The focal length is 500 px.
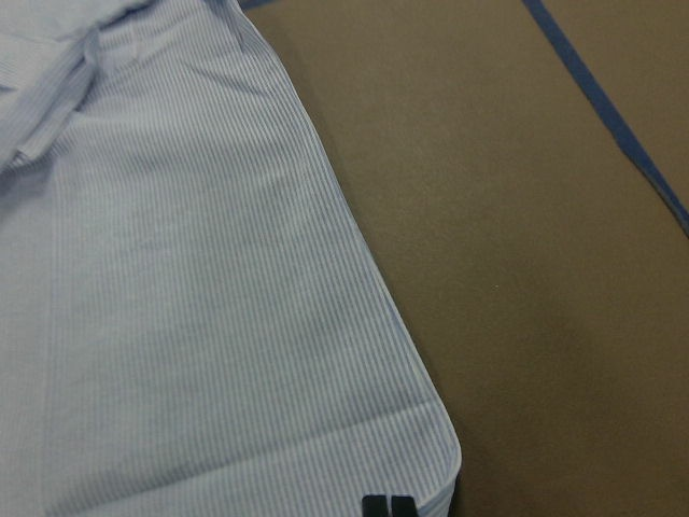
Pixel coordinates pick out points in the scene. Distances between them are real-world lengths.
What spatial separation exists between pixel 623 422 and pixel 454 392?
0.063m

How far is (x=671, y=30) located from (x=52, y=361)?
14.19 inches

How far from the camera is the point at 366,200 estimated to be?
0.814 ft

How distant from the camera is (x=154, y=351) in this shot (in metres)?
0.223

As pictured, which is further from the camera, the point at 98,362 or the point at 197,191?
the point at 197,191

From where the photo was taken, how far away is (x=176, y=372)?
21.8 centimetres

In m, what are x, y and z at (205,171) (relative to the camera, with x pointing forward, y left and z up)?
(0.266, 0.075, 0.046)

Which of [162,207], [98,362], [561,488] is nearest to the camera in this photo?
[561,488]

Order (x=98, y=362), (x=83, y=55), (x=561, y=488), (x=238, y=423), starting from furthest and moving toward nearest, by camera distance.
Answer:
(x=83, y=55) → (x=98, y=362) → (x=238, y=423) → (x=561, y=488)

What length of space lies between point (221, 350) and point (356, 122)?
140 mm

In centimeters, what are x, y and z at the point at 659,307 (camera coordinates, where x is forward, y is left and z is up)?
(20.4, -12.9, -2.1)

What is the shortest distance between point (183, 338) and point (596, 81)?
9.70 inches

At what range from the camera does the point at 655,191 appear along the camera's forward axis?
229 mm

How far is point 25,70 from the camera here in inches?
12.12

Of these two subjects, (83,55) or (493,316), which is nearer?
(493,316)

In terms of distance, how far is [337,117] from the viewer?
275 millimetres

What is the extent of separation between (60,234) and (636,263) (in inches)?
11.00

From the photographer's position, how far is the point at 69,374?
22.3 cm

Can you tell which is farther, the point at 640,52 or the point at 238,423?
the point at 640,52

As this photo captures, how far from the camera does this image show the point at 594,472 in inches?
7.11

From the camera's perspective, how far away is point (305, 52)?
0.993 ft

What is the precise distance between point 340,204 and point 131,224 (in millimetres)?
110

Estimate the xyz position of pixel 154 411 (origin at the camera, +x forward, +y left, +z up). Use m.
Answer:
(0.210, 0.081, -0.066)
